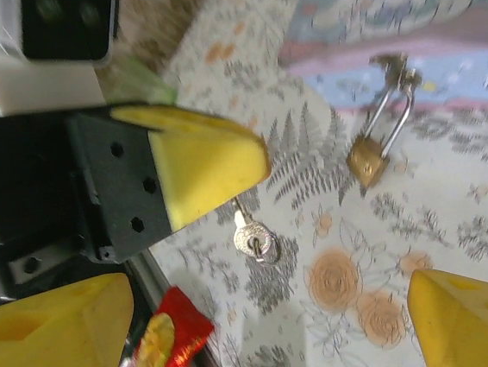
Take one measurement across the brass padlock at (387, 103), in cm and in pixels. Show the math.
Physical size ≈ 8.9 cm
Edges: (368, 186), (399, 54)
Apparent size = sqrt((399 - 368)^2 + (186 - 54)^2) = 136 px
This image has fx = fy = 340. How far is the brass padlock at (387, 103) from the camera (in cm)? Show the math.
Depth = focal length * physical size / apparent size = 340 * 8.9 / 136 = 22.2 cm
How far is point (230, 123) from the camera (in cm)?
14.5
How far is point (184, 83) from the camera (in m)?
0.539
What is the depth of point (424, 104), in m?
0.238
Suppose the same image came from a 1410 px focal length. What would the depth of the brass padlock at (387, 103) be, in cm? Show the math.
Depth = focal length * physical size / apparent size = 1410 * 8.9 / 136 = 92.3 cm
